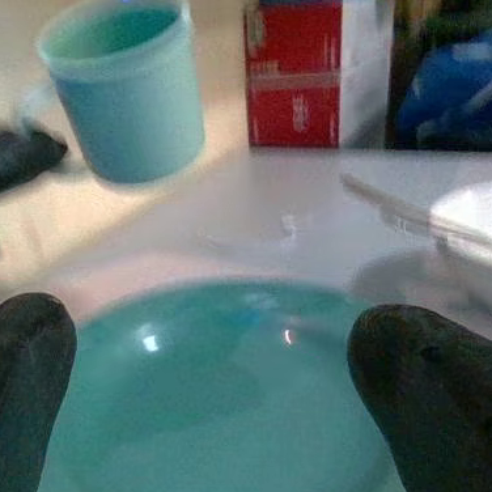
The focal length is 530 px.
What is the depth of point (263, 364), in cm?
32.4
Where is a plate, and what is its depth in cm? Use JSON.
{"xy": [220, 465], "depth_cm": 26.2}
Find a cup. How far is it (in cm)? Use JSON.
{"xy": [153, 97], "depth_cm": 26.2}
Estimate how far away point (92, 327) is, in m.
0.33
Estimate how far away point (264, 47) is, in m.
0.80
